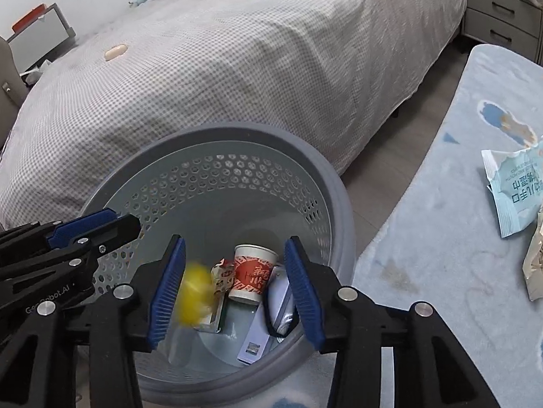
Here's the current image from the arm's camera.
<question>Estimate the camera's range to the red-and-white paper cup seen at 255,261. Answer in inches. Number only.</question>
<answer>14.9</answer>
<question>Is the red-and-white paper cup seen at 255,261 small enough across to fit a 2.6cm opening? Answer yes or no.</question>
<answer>No</answer>
